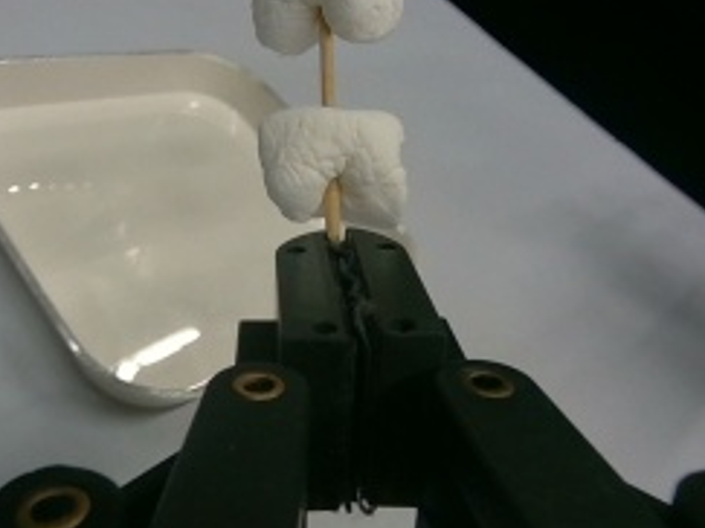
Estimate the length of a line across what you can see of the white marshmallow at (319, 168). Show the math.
Real size: about 2.1 cm
Endpoints: (262, 168), (401, 168)
Size in pixels = 401 - 262 = 139 px
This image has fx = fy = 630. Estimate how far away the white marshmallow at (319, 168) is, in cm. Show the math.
Distance from the camera = focal length * real size / size in pixels = 630 * 2.1 / 139 = 9.5 cm
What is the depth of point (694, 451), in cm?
27.5
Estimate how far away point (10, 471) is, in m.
0.158
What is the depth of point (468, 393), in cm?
7.1
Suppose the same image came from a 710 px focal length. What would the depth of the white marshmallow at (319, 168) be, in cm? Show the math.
Distance from the camera = focal length * real size / size in pixels = 710 * 2.1 / 139 = 10.7 cm
